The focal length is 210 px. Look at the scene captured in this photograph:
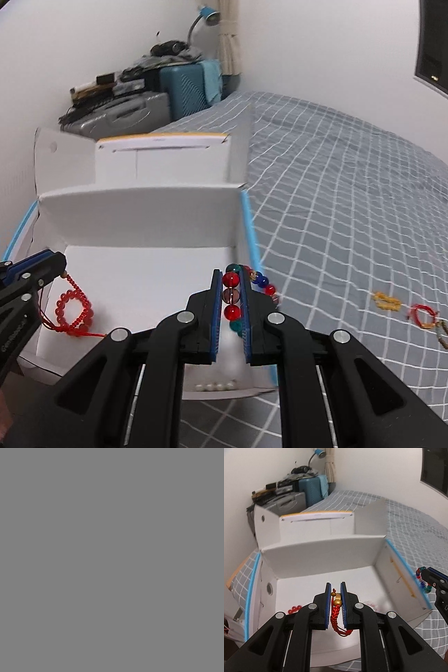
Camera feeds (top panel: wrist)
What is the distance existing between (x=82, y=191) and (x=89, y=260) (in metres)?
0.127

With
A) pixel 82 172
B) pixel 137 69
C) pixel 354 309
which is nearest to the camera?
pixel 354 309

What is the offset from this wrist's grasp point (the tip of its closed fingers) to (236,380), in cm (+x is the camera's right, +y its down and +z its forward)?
(0.6, 14.9, 7.3)

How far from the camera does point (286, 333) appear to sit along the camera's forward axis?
67 millimetres

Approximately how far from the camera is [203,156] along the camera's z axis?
47.1 cm

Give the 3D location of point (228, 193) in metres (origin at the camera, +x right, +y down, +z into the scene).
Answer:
(0.006, -0.039, 0.271)

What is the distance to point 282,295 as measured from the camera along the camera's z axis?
28.1 cm

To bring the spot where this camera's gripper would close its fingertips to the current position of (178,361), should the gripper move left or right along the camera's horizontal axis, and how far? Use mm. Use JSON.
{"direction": "left", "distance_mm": 22}

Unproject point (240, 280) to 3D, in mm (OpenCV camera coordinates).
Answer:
(9, 30, 111)

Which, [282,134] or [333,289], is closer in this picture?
[333,289]

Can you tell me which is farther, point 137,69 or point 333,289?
point 137,69

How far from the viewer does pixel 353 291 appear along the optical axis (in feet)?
0.926

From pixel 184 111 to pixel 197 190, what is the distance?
79.5 centimetres

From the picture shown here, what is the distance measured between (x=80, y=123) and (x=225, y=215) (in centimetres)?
63.7

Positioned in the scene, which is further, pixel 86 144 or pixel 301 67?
pixel 301 67

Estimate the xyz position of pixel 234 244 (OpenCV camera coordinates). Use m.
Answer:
(0.016, 0.032, 0.340)

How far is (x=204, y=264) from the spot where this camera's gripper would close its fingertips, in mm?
197

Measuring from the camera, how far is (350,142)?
2.349 feet

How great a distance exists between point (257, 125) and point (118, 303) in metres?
0.794

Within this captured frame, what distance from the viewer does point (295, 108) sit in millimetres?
883

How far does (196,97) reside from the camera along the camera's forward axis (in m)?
0.897

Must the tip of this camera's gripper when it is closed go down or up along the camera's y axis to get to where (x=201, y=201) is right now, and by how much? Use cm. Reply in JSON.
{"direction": "up", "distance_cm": 6.7}

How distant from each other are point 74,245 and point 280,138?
722 millimetres

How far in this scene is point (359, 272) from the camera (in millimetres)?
308

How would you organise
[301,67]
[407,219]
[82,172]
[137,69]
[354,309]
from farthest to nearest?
[301,67], [137,69], [407,219], [82,172], [354,309]

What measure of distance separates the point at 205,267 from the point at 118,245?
154mm

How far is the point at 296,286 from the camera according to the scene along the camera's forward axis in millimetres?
292
